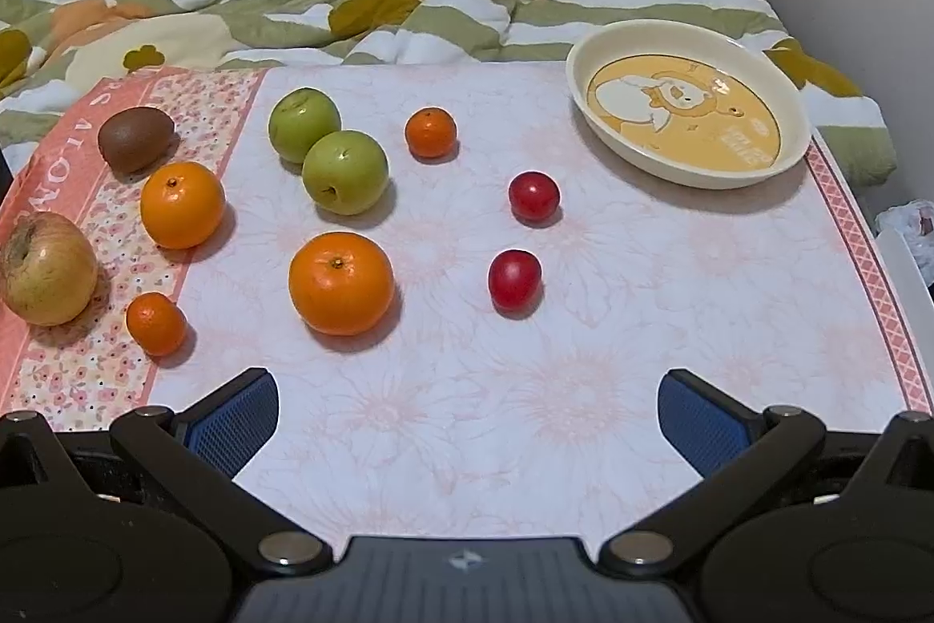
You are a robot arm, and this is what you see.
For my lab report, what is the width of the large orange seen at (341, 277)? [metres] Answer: 0.057 m
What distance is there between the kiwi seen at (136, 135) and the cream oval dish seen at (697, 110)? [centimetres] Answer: 43.8 cm
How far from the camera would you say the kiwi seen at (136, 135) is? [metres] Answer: 0.400 m
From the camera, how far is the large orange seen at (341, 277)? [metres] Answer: 0.306 m
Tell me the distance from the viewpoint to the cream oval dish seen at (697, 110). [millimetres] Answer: 450 mm
